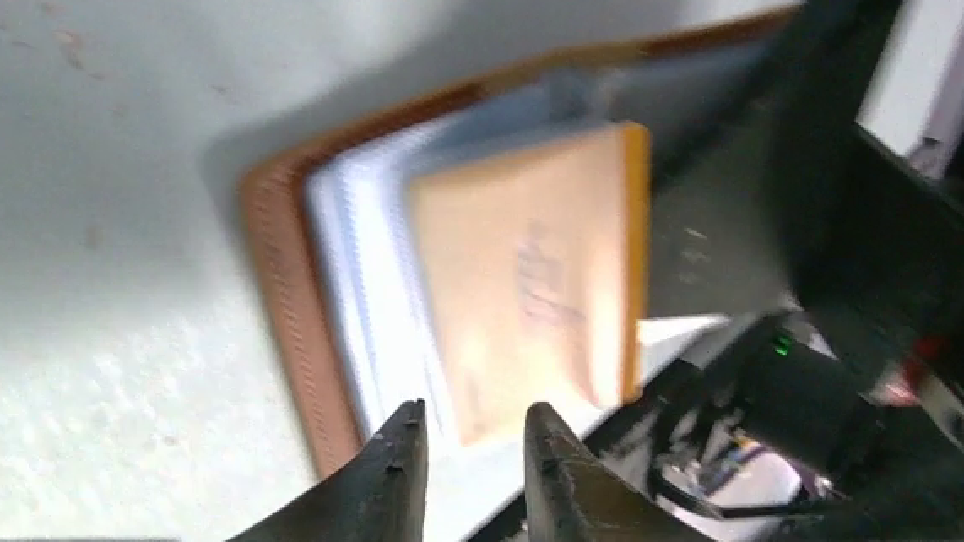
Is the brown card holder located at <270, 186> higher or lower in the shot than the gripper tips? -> The brown card holder located at <270, 186> is higher in the shot.
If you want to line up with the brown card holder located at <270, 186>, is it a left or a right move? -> The brown card holder located at <270, 186>? left.
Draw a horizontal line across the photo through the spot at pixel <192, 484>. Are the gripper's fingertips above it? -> Yes.
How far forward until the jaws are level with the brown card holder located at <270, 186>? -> 0.023m more.
